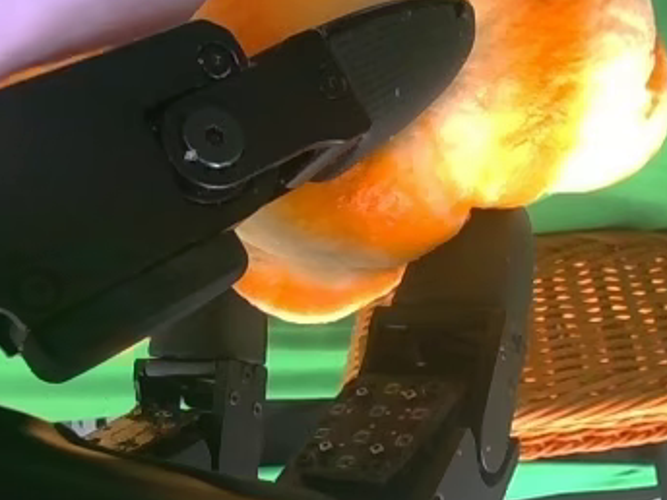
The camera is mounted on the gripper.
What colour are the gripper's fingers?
Black
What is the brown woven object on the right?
A basket
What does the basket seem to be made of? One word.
Wicker
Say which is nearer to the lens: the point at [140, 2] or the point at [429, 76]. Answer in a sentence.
The point at [140, 2] and the point at [429, 76] differ in depth, and the closer of them is the point at [429, 76].
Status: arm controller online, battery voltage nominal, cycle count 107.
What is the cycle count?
The cycle count is 107.
